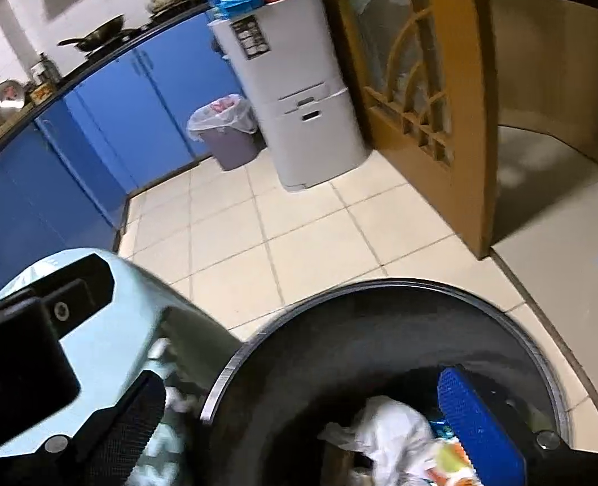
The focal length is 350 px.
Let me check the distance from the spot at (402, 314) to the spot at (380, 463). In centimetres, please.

17 cm

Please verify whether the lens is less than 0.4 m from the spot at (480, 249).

nope

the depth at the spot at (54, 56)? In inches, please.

60 in

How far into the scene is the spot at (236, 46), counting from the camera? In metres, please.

0.93 m

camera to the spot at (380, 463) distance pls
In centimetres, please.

28 cm

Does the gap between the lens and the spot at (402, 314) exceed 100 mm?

yep

